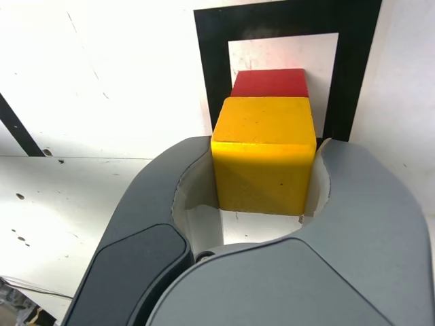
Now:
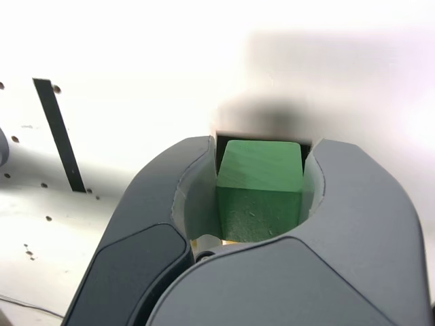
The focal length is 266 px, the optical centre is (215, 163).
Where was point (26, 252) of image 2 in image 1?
[18, 238]
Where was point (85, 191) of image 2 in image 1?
[43, 153]
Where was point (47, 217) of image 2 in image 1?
[18, 195]
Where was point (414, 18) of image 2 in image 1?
out of view
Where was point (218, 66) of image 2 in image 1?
out of view
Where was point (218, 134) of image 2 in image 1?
[198, 13]
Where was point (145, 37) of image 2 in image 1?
out of view
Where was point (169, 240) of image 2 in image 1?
on the gripper
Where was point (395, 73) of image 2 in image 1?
out of view
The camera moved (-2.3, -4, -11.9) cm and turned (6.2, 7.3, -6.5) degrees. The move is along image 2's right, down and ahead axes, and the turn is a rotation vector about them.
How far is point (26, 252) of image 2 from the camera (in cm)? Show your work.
In image 1: (18, 238)
Lens distortion: small
Without the rotation = (18, 238) rotated by (-6.2, -7.3, 6.5) degrees = (-60, 252)
Shift in x = -60 - 26 = -86 px
Pixels from centre = -60 - 215 = -275 px
Depth = (focal length · move right - pixels from centre · move ahead) / shift = (266 · (-2.3) - (-275) · (-11.9)) / (-86) = (-611.8 - 3272.5) / (-86) = -3884.3 / (-86) = 45.2 cm
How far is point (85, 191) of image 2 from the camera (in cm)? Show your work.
In image 1: (43, 153)
Lens distortion: small
Without the rotation = (43, 153) rotated by (-6.2, -7.3, 6.5) degrees = (-8, 159)
Shift in x = -8 - 85 = -93 px
Pixels from centre = -8 - 215 = -223 px
Depth = (focal length · move right - pixels from centre · move ahead) / shift = (266 · (-2.3) - (-223) · (-11.9)) / (-93) = (-611.8 - 2653.7) / (-93) = -3265.5 / (-93) = 35.1 cm
